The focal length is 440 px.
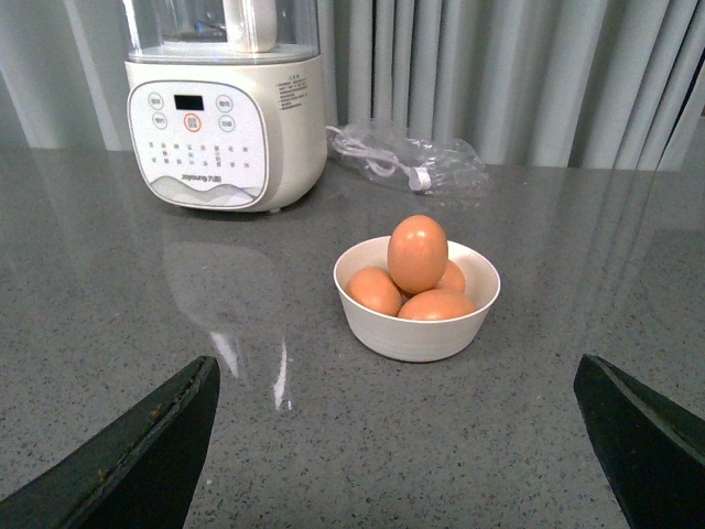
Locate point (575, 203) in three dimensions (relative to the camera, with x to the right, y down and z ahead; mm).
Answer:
(286, -86, 563)

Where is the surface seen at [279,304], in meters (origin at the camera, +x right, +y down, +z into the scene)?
(-0.061, 0.029, 0.361)

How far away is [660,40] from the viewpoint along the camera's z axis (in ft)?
1.945

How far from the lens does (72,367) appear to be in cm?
29.7

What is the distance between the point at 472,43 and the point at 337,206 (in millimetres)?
327

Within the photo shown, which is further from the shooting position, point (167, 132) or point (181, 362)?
point (167, 132)

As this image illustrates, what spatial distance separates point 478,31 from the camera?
2.061 ft

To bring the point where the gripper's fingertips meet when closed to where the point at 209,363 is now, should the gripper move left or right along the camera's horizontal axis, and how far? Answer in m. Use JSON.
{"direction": "left", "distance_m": 0.039}

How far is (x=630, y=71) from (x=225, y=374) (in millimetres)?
679

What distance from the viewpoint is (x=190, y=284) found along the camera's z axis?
388 millimetres

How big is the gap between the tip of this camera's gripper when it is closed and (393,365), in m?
0.206

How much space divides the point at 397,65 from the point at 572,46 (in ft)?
0.816

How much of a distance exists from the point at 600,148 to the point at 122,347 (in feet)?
2.345

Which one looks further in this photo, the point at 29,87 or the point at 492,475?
the point at 29,87

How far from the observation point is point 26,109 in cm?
73.8

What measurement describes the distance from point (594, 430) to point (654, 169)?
2.483 feet

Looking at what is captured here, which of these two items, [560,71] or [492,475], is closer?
[492,475]

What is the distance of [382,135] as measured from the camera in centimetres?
64.7

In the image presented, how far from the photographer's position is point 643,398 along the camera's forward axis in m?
0.082

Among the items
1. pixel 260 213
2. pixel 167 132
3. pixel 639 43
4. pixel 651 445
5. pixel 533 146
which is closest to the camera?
pixel 651 445

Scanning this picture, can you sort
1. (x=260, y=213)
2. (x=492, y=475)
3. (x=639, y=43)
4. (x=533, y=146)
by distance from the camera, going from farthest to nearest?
(x=533, y=146)
(x=639, y=43)
(x=260, y=213)
(x=492, y=475)

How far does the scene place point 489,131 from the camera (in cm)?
69.4

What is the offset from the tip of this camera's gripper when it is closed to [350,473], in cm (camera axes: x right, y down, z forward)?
(-0.9, 8.5, 13.0)

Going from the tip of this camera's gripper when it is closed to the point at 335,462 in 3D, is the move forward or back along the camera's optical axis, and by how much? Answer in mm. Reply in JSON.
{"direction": "forward", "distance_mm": 136}

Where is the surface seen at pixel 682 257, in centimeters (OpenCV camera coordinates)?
(33.2, -1.3, 43.9)

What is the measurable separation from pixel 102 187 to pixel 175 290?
32.8 cm

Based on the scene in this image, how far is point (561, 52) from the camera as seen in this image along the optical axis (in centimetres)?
62.9
